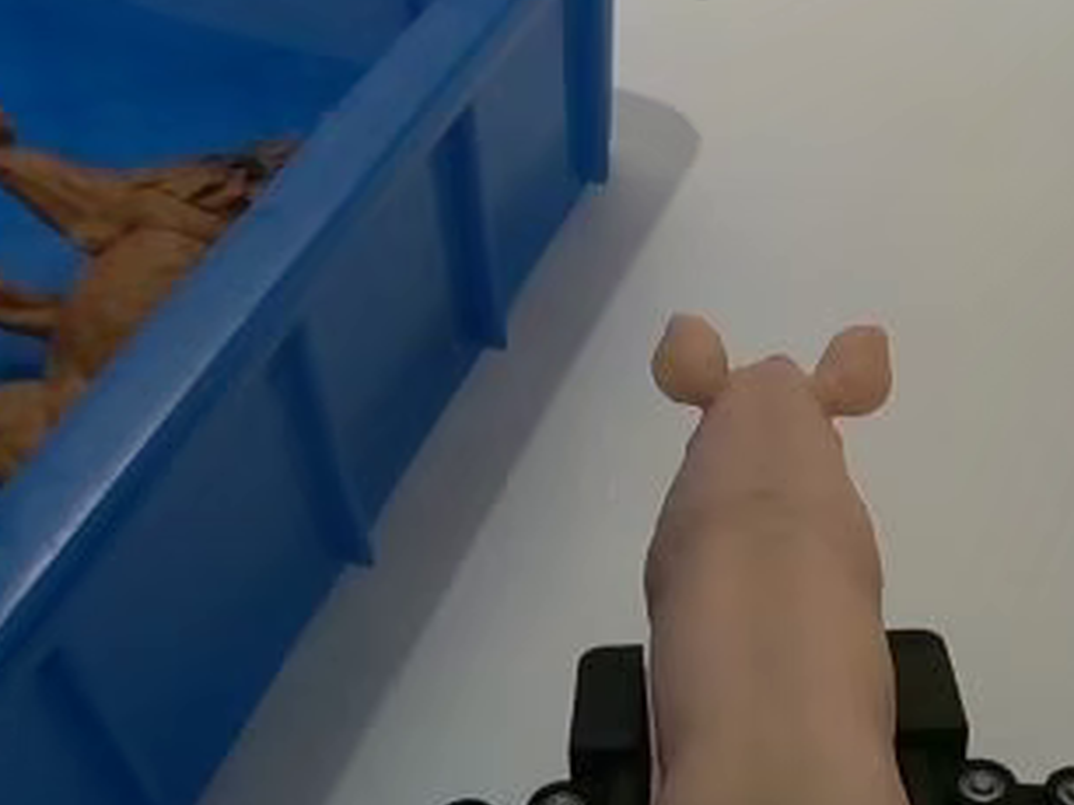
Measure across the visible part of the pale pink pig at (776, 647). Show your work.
Actual size ≈ 2.6 cm
Endpoints: (648, 647), (886, 647)
Size in pixels = 886 - 648 = 238 px
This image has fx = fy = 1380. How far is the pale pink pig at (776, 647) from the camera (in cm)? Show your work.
Depth = focal length · actual size / size in pixels = 1380 · 2.6 / 238 = 15.1 cm
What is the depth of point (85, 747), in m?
0.146
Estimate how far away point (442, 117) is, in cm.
17.8
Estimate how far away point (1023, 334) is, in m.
0.250
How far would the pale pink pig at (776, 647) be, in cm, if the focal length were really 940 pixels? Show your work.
Depth = focal length · actual size / size in pixels = 940 · 2.6 / 238 = 10.3 cm
